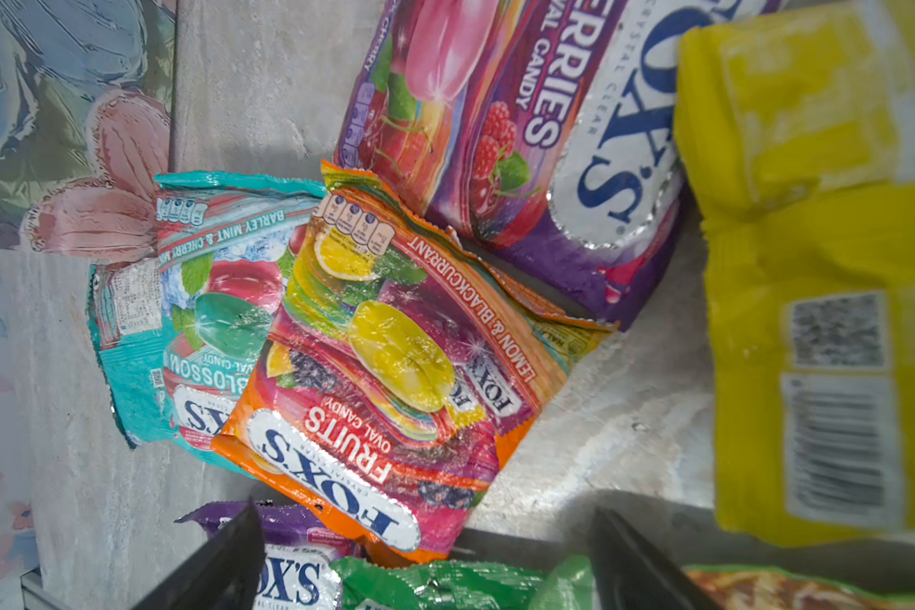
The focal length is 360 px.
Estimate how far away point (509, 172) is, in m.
0.13
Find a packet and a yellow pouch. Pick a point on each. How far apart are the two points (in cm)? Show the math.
Packet: at (418, 359), depth ≈ 15.1 cm
Yellow pouch: at (822, 119), depth ≈ 8.5 cm
Offset in the image plane ≈ 11.4 cm
Depth offset = 15.1 − 8.5 = 6.6 cm
Distance = √(offset in the image plane² + depth offset²) = √(11.4² + 6.6²) = 13.2 cm
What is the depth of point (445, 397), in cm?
15.0
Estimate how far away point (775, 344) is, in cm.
9.2
